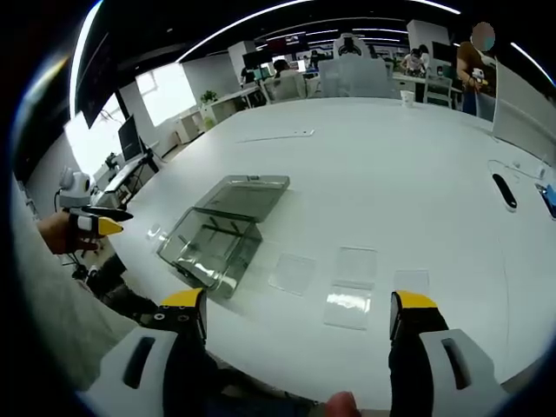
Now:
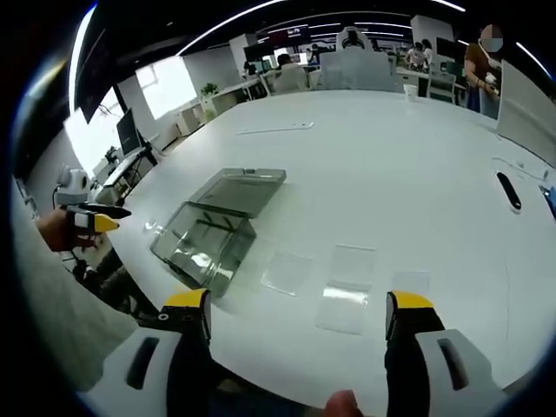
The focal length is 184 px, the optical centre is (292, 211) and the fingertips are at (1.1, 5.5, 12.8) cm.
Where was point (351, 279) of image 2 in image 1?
[354, 278]
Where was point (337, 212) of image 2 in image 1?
[339, 216]
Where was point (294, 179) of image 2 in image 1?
[297, 185]
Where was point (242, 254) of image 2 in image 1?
[250, 257]
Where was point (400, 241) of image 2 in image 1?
[400, 242]
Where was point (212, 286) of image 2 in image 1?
[220, 288]
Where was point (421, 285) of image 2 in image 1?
[422, 283]
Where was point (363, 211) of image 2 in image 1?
[364, 214]
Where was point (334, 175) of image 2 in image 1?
[335, 180]
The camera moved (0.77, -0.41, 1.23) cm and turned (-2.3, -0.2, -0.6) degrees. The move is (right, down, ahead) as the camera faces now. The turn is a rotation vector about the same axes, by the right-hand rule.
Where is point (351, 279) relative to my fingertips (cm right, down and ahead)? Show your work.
Match in image 1: (354, 278)
Lens distortion: small
Corrected for the turn = (354, 278) rotated by (2.3, 0.2, 0.6) degrees = (353, 270)
Parallax in y = 270 − 279 = -9 px, too small to triangulate
Depth by eye ≈ 19.7 cm
Right of the camera ≈ 6.9 cm
Down from the camera ≈ 7.9 cm
Offset = (right, down, depth) − fingertips = (6.9, 7.9, 19.7) − (1.1, 5.5, 12.8) = (5.8, 2.4, 6.9) cm
If I closed now, would that point be between the fingertips? no
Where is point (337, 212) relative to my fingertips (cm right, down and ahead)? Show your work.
Match in image 1: (339, 216)
Lens distortion: small
Corrected for the turn = (339, 216) rotated by (2.3, 0.2, 0.6) degrees = (340, 209)
Parallax in x = 340 − 337 = 3 px, too small to triangulate
Depth by eye ≈ 27.0 cm
Right of the camera ≈ 6.8 cm
Down from the camera ≈ 0.1 cm
Offset = (right, down, depth) − fingertips = (6.8, 0.1, 27.0) − (1.1, 5.5, 12.8) = (5.7, -5.4, 14.2) cm
If I closed now, would that point be between the fingertips? no
